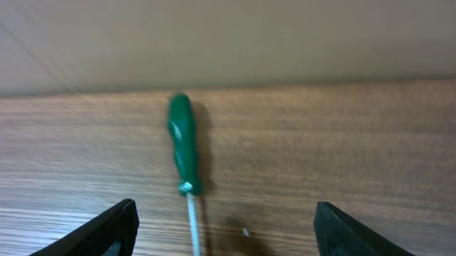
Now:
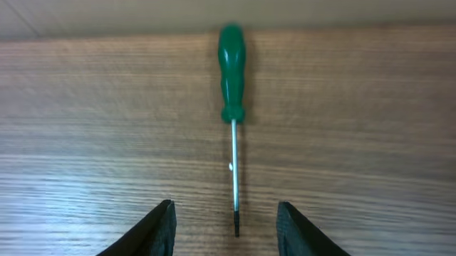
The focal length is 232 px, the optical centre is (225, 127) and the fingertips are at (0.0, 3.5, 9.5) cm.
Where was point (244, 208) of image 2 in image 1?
out of view
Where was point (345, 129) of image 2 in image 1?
[370, 192]
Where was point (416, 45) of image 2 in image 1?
[442, 100]
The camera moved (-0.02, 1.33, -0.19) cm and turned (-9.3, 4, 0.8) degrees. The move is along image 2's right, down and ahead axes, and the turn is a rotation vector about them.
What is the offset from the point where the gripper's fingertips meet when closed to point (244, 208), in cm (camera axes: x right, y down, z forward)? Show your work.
Same point in image 1: out of view, so can't triangulate
Estimated depth ≈ 13.1 cm
Right of the camera = (x - centre x) · depth / focal length = (244 - 225) · 13.1 / 232 = 1.1 cm
Down from the camera = (y - centre y) · depth / focal length = (208 - 127) · 13.1 / 232 = 4.6 cm
Offset = (right, down, depth) - fingertips = (1.1, 4.6, 13.1) - (0.0, 3.5, 9.5) = (1.1, 1.1, 3.6) cm
Would the fingertips close on that exact spot? no
